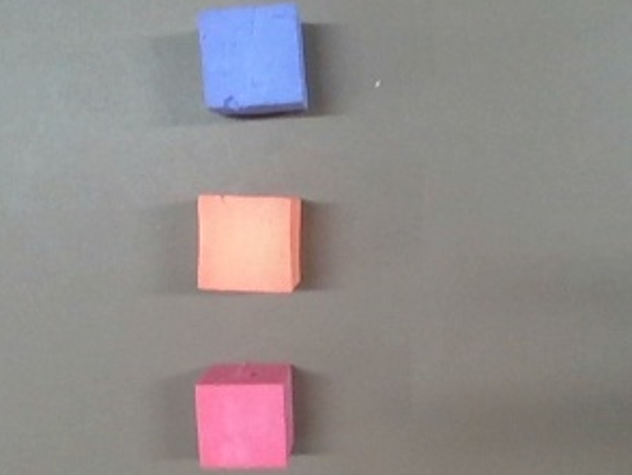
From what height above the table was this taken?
599 mm.
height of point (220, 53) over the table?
58 mm.
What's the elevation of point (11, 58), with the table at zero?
0 mm.
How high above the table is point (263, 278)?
60 mm.
